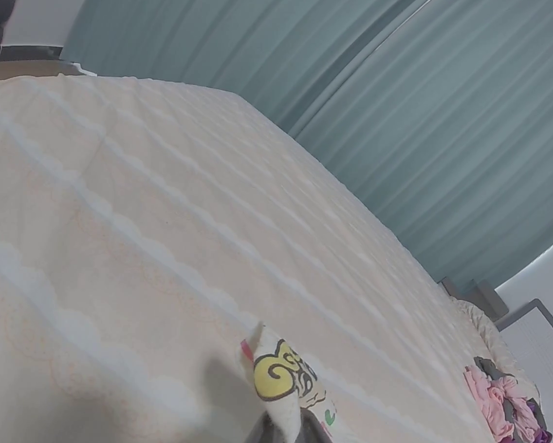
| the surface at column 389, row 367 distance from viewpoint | 24.5 cm |
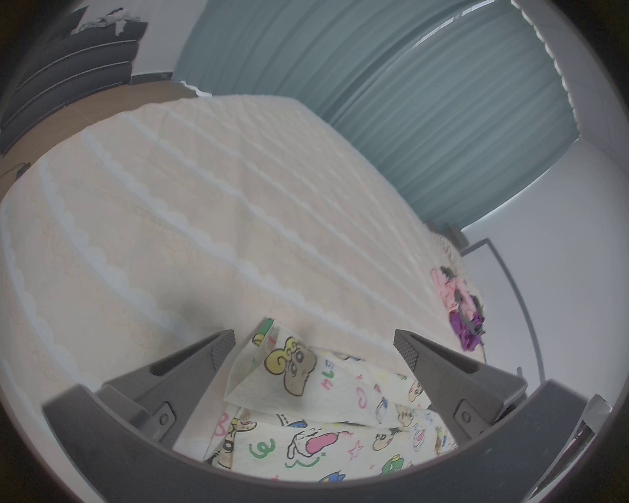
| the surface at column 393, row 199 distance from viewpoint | 83.2 cm |
